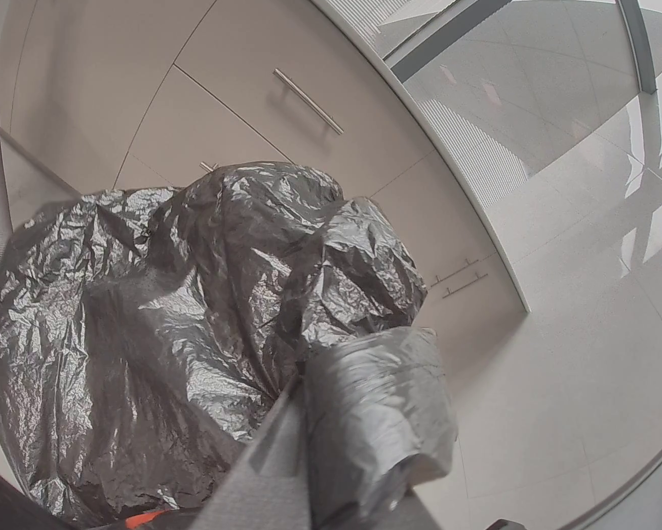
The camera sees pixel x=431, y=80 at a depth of 75 cm.
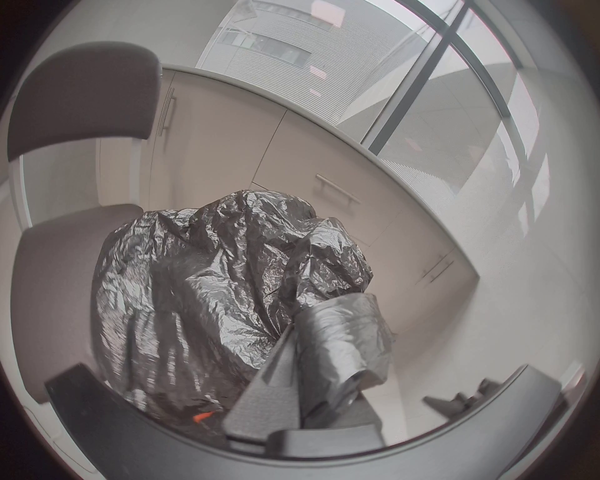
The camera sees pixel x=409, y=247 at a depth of 55 cm.
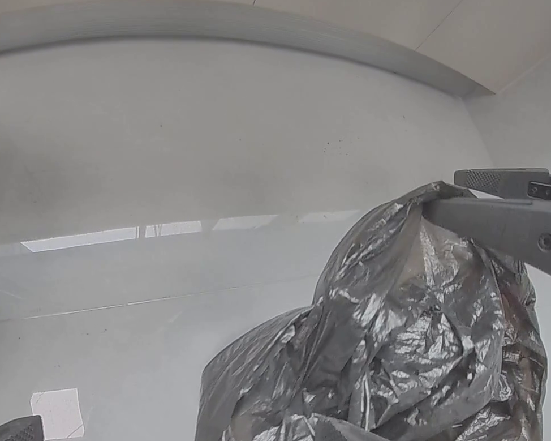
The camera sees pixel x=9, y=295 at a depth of 23 cm.
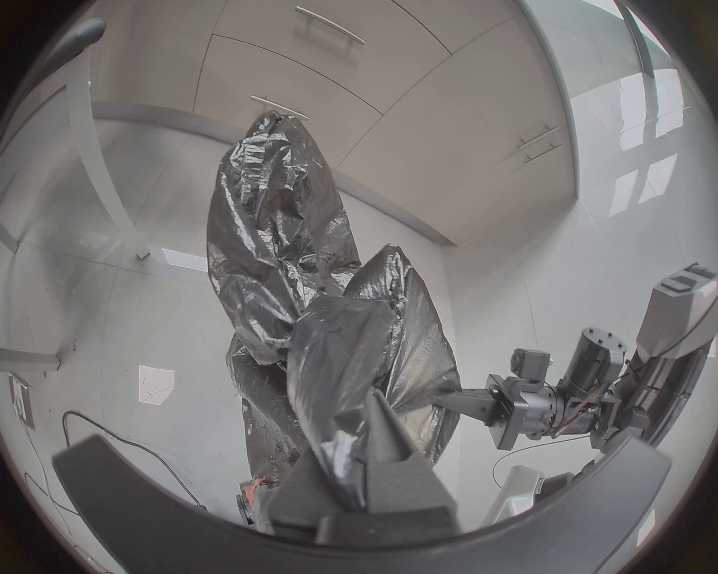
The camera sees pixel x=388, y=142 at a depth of 47 cm.
